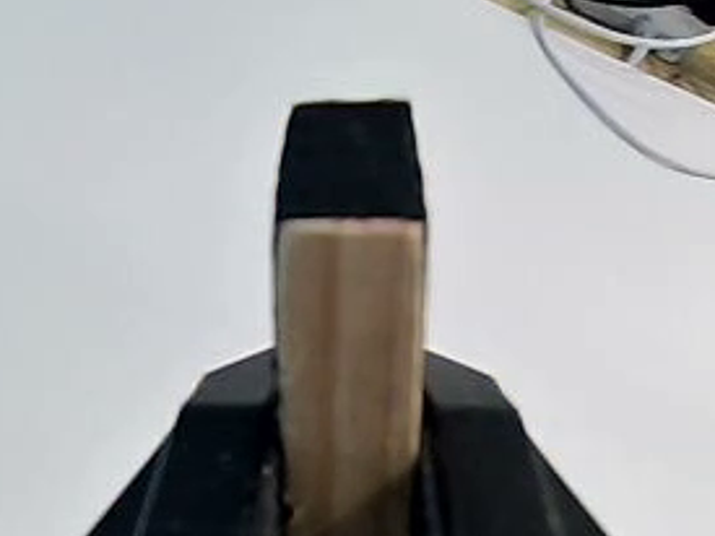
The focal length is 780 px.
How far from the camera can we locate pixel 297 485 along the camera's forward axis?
68mm

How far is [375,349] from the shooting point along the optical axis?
0.07 meters

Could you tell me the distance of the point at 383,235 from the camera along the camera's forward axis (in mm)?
64

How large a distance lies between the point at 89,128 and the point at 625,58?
0.35 meters

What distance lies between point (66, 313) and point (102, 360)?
18 millimetres

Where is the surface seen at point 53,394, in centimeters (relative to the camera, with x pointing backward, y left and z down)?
(-20.2, 7.9, 3.3)

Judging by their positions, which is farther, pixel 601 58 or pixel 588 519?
pixel 601 58

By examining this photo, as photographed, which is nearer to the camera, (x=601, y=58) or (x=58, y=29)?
(x=58, y=29)

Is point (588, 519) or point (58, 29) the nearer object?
point (588, 519)

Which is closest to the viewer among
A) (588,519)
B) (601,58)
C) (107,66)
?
(588,519)

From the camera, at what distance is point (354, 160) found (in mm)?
73

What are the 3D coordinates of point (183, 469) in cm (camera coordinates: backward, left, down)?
(-6.8, 1.5, 1.8)

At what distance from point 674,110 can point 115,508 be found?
447 millimetres

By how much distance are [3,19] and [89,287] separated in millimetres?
123

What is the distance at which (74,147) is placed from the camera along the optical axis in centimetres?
26.3

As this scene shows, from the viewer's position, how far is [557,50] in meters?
0.45

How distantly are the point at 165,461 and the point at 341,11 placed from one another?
1.135ft

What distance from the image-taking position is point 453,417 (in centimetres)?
7.4

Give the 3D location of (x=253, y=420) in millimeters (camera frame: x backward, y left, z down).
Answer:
(-74, 10, 15)

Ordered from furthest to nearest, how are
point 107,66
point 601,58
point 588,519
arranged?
point 601,58 → point 107,66 → point 588,519

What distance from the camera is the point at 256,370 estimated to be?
87 millimetres

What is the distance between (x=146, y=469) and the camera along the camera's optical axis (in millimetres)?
69

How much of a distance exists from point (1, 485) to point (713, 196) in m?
0.36
